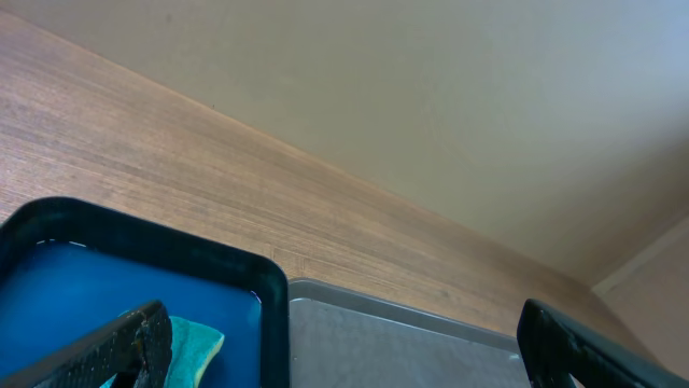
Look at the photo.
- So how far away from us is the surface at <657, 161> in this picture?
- 755 millimetres
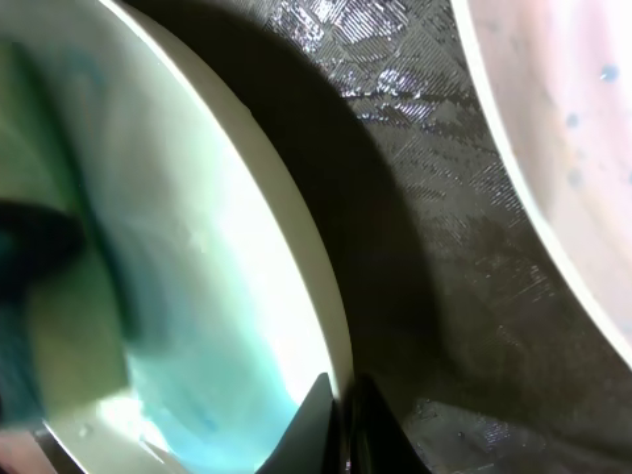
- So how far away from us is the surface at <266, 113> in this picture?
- 94 millimetres
